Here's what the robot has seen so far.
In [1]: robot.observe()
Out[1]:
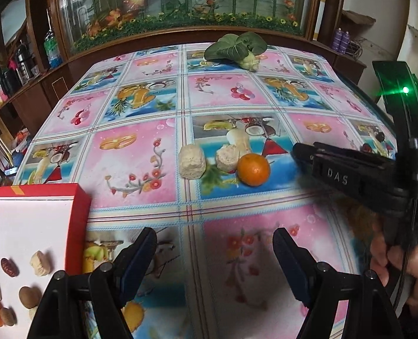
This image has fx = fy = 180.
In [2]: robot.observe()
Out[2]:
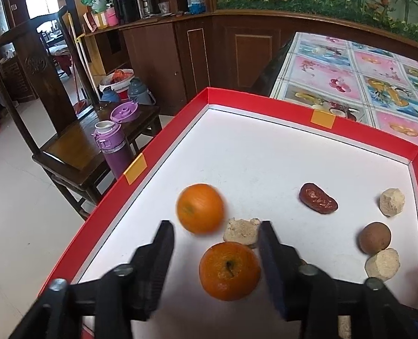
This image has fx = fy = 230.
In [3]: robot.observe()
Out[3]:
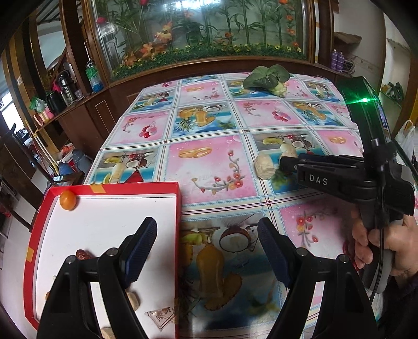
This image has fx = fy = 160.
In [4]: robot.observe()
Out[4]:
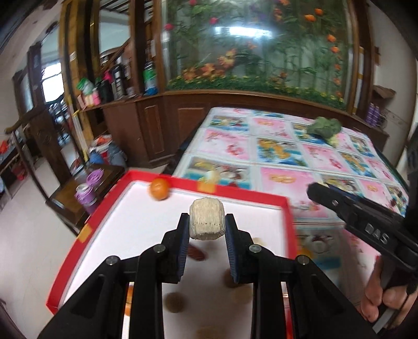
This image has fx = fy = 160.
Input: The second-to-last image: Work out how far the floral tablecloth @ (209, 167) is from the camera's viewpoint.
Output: 0.232 metres from the camera.
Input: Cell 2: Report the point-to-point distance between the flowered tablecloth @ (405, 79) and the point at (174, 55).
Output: I get 1.241 metres.
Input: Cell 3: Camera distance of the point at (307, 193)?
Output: About 0.182 metres.
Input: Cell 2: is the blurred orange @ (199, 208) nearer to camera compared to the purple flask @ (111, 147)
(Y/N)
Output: Y
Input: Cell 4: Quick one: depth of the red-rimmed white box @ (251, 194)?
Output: The red-rimmed white box @ (251, 194) sits about 0.225 metres away.
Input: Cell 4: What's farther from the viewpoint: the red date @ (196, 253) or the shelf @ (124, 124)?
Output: The shelf is further away.
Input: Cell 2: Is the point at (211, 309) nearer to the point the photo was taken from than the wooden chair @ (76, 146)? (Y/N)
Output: Y
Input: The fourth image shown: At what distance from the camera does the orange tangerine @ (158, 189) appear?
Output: The camera is 0.225 metres from the orange tangerine @ (158, 189).
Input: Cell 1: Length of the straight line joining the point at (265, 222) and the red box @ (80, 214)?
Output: Somewhere around 0.170 metres.
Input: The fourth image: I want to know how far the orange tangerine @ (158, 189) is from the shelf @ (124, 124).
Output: Estimated: 1.360 metres.
